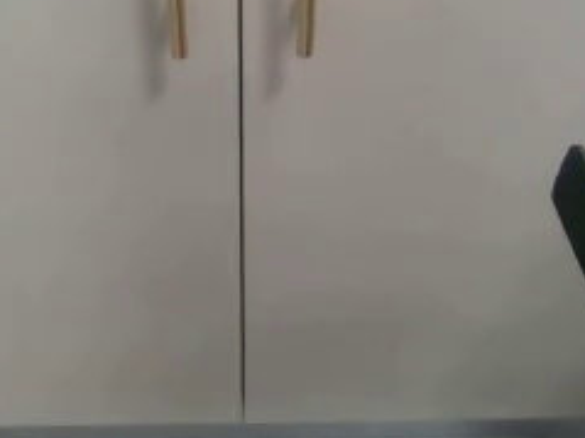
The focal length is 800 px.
(1) The spot at [206, 62] closer than the spot at [480, 272]?
A. No
B. Yes
Solution: B. Yes
(2) Less than 0.26 metres from the camera: is that where the spot at [231, 18] is?
A. Yes
B. No
Solution: B. No
(3) what is distance of the spot at [392, 42] to the camera
A. 1.087 metres
B. 0.540 metres
Solution: B. 0.540 metres
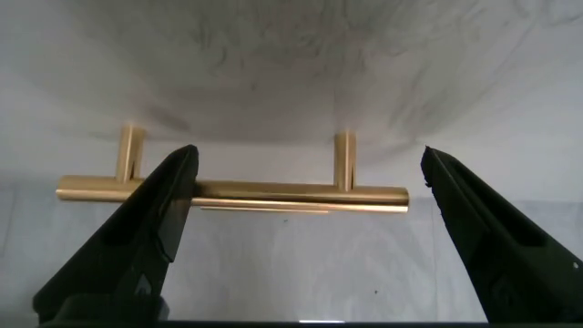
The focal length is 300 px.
(4) Less than 0.3 metres from the camera: is that where the spot at [38, 269] is?
A. Yes
B. No
Solution: B. No
(5) what is distance of the spot at [427, 225] to the camera
A. 0.824 metres
B. 0.529 metres
Solution: B. 0.529 metres
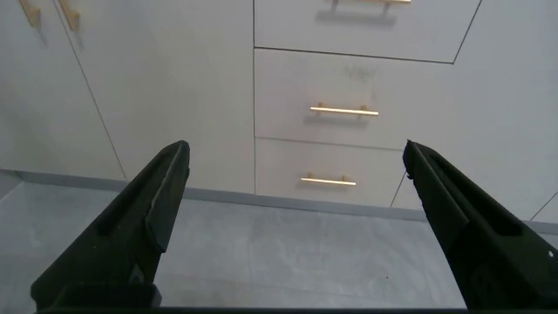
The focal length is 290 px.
(6) Less than 0.64 metres from the camera: is that where the spot at [252, 200] is?
A. No
B. Yes
Solution: A. No
(7) what is distance of the spot at [175, 126] to the camera
A. 0.172 metres
B. 0.713 metres
C. 0.350 metres
Solution: B. 0.713 metres
